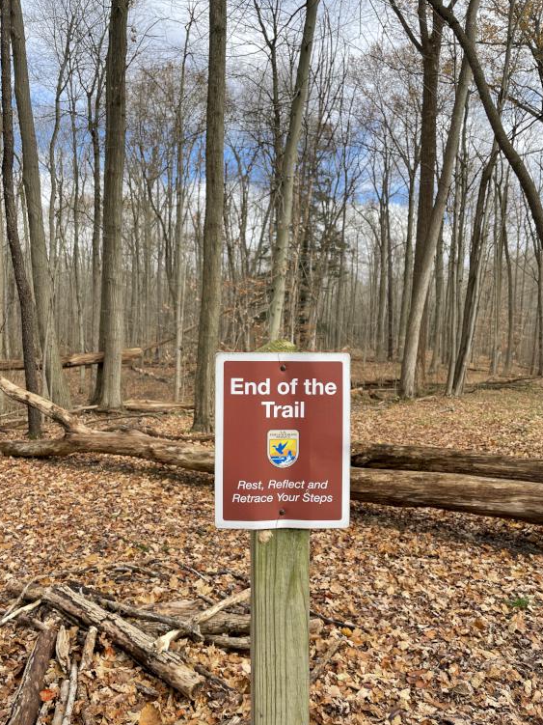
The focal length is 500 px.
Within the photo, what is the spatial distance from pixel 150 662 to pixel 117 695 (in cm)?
24

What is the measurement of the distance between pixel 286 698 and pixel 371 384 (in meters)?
16.0

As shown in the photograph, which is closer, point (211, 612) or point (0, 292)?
point (211, 612)

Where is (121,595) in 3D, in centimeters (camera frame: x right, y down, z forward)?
(-115, 177, 378)

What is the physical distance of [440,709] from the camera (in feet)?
9.57

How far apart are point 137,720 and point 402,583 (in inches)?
94.2

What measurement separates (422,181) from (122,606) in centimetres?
1389

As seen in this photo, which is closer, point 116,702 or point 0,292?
point 116,702

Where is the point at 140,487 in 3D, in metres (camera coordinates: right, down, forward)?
(-1.66, 1.59, 6.28)

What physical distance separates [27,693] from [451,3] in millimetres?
10820

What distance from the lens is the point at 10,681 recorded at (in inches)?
115

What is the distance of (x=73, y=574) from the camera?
160 inches

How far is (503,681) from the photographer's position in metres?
3.15

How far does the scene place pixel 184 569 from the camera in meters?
4.26

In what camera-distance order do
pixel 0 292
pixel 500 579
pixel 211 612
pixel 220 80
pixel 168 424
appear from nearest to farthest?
pixel 211 612, pixel 500 579, pixel 220 80, pixel 168 424, pixel 0 292

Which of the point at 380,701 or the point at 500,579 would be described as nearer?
the point at 380,701

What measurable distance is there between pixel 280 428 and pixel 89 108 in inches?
724

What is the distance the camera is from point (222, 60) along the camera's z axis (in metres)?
8.46

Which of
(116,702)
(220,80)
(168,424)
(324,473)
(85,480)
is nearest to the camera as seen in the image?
(324,473)

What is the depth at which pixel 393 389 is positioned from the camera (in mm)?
16245

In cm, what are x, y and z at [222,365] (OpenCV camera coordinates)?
(-15, 1, 154)

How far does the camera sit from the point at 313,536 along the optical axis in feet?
16.7

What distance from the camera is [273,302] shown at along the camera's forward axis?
7563mm
